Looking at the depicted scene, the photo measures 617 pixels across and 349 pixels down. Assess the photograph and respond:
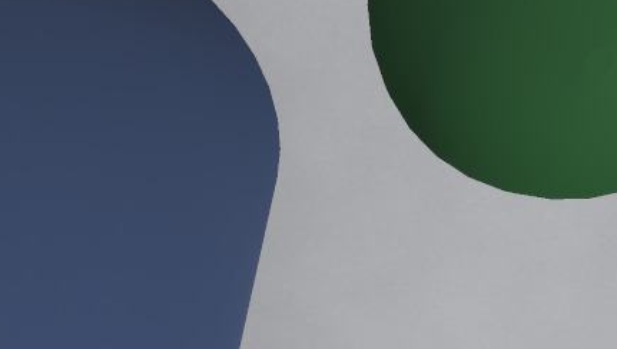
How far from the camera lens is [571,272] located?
101 mm

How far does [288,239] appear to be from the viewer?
4.40 inches

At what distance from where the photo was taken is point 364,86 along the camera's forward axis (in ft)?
0.311

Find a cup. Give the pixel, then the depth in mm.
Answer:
(6, 213), 35 mm

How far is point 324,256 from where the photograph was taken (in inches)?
4.40

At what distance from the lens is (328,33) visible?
0.303ft

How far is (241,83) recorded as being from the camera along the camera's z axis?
0.084 m

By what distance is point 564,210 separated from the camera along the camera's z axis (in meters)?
0.096

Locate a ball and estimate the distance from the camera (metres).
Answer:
[579,0], 0.043 metres
